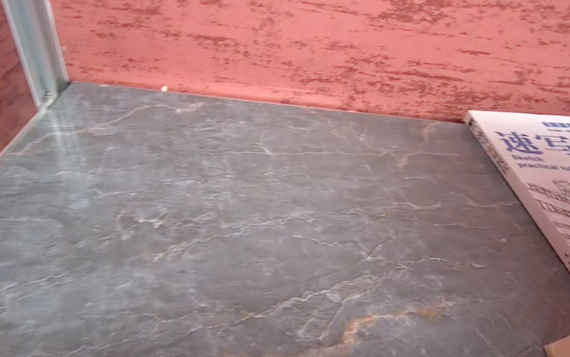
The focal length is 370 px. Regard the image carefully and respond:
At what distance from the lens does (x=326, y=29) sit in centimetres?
43.7

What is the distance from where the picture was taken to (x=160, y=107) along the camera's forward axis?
408mm

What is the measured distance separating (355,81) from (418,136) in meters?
0.10

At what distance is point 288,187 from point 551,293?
0.21 metres

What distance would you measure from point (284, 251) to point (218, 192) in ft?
0.26

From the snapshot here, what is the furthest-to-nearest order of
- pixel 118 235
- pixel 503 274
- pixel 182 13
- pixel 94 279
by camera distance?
pixel 182 13
pixel 503 274
pixel 118 235
pixel 94 279

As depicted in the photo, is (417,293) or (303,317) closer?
(303,317)

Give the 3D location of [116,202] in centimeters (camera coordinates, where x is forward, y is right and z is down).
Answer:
(29.3, -14.2, 1.9)

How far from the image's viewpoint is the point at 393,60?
0.46 m

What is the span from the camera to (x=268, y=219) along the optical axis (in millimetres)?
303

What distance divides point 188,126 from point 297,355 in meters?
0.25

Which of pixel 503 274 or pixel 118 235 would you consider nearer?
pixel 118 235

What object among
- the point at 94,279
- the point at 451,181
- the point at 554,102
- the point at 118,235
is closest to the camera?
the point at 94,279

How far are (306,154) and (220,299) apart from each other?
179 millimetres

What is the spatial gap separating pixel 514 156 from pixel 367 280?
227 millimetres

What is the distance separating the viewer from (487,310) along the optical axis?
269 mm

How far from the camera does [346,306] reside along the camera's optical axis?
9.98 inches

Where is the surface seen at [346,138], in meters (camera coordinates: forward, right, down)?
(0.410, 0.064, -0.040)

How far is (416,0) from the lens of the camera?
16.61 inches

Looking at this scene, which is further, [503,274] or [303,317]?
[503,274]

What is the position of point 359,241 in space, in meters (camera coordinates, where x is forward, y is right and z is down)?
(0.299, 0.058, 0.048)

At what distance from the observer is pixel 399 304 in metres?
0.26

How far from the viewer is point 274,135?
1.296 feet
